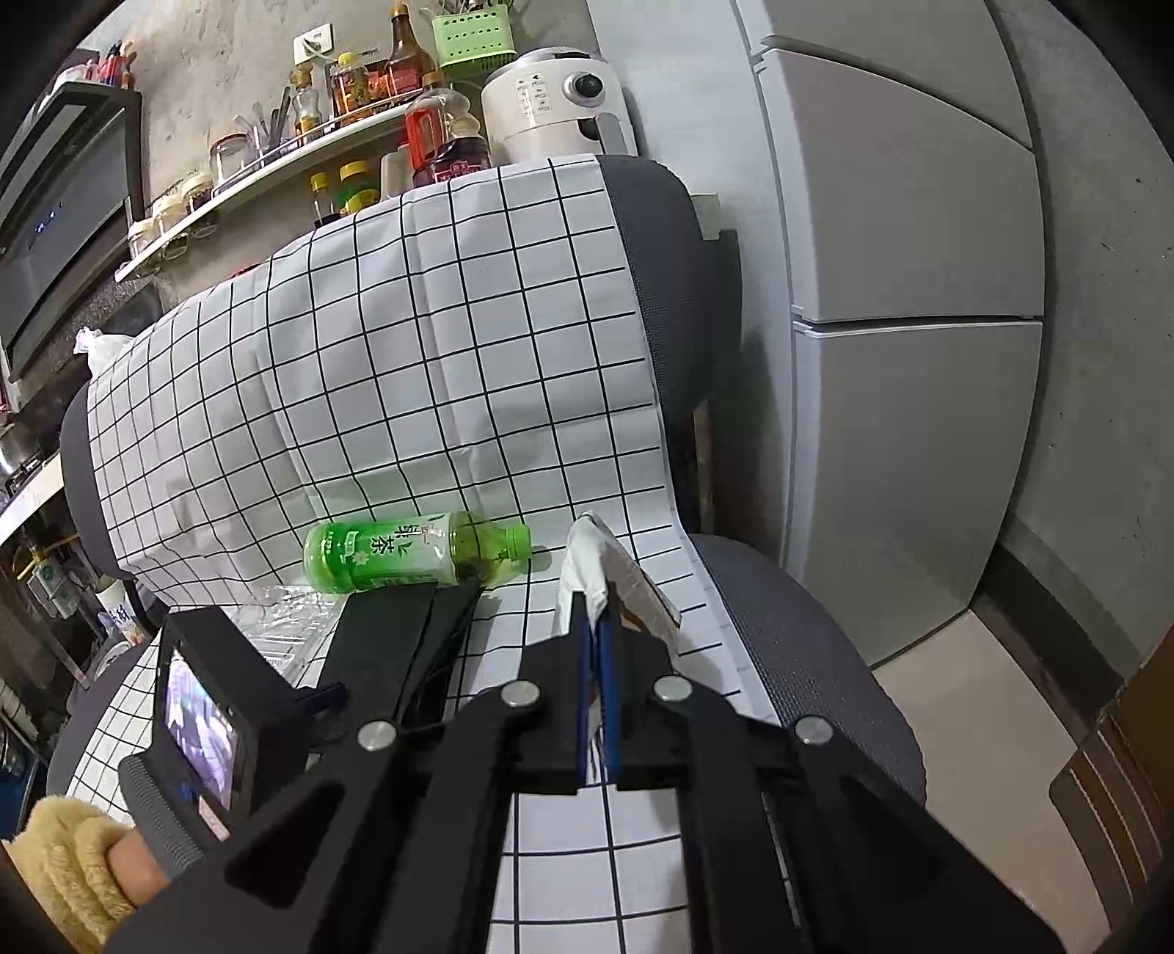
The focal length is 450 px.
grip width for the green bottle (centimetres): 5.3
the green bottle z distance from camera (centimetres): 34.9
